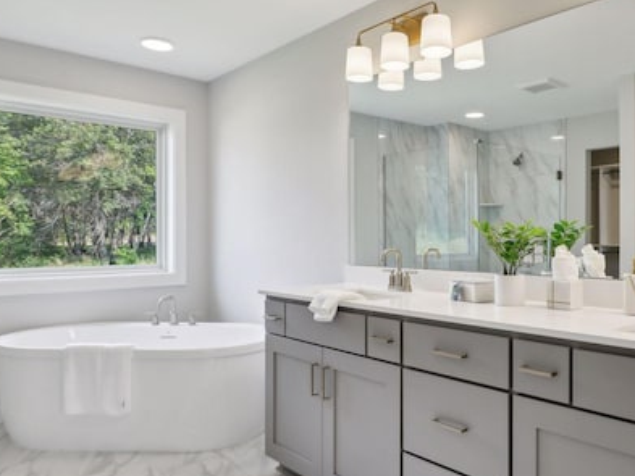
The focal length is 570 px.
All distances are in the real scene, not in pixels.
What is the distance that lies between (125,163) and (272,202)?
4.25 feet

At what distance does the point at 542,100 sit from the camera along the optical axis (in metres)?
2.14

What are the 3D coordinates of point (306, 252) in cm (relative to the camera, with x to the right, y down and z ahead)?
(-6, 9, 343)

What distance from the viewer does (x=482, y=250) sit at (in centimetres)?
240

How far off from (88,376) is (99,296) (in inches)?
43.3

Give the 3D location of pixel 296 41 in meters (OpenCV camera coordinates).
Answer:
(-0.12, -1.19, 3.52)

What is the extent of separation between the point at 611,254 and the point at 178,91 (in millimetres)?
3411

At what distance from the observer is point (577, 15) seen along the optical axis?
2.01m

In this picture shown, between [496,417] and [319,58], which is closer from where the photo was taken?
[496,417]

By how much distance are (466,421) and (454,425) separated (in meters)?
0.05

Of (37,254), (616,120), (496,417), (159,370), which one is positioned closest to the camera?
(496,417)

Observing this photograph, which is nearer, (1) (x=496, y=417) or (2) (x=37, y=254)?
(1) (x=496, y=417)

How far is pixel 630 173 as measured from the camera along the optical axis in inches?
73.2

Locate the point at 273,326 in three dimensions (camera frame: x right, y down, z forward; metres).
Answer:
(-0.20, 0.42, 2.70)

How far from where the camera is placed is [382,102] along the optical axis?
290 centimetres

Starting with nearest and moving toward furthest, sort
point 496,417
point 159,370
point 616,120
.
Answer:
point 496,417 < point 616,120 < point 159,370

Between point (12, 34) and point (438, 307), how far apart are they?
10.2ft

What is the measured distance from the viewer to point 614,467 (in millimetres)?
1331

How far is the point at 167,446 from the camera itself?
3087 millimetres

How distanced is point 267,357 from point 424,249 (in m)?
0.91

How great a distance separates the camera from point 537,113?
2161 mm

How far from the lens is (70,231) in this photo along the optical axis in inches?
163

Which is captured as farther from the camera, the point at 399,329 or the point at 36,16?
the point at 36,16
